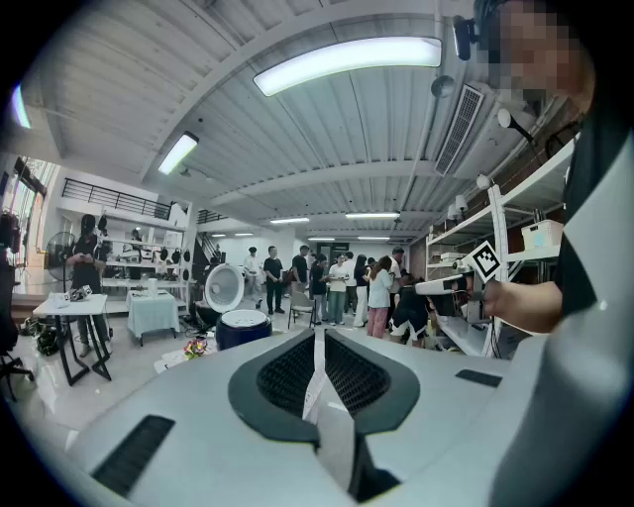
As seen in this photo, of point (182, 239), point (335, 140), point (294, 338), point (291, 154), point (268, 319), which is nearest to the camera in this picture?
point (294, 338)

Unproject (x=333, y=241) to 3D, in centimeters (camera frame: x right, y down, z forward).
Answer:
(56.2, -48.5, 476.8)

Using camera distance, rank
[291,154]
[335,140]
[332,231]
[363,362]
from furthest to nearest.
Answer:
[332,231] → [291,154] → [335,140] → [363,362]

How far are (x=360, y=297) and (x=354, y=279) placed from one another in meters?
0.41

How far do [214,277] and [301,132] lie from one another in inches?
75.43

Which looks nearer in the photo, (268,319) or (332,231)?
(268,319)

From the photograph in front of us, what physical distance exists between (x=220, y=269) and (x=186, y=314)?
9.333 feet

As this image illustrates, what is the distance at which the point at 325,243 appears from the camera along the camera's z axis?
478.7 cm

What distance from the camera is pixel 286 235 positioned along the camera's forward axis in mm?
4554

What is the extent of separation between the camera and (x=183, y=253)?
2683 millimetres

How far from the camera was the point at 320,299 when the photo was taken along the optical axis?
3239 mm

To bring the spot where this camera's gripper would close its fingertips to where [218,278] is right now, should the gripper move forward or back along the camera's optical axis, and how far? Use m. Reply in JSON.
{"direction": "forward", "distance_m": 0.600}

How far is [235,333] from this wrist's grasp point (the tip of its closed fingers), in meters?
0.65

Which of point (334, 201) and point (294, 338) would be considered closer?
point (294, 338)

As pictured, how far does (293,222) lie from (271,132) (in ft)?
8.64

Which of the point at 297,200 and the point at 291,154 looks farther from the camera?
the point at 297,200

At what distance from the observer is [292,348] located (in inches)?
3.19

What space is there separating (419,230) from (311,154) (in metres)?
4.13

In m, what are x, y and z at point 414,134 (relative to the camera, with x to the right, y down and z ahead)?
(1.198, -1.485, 1.327)

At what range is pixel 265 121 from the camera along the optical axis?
1.37 meters

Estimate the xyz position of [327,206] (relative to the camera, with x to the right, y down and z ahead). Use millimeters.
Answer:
(311, -1337, 3906)

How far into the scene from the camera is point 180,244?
296.0cm

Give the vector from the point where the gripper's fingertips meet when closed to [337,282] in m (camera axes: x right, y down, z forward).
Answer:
(0.455, 0.519, 3.075)

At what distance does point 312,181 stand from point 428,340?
2.99 meters

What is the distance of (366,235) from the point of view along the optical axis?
4593 mm

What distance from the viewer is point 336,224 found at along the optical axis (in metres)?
4.55

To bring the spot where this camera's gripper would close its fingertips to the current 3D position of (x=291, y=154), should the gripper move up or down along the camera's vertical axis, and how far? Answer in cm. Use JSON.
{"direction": "up", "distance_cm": 160.2}
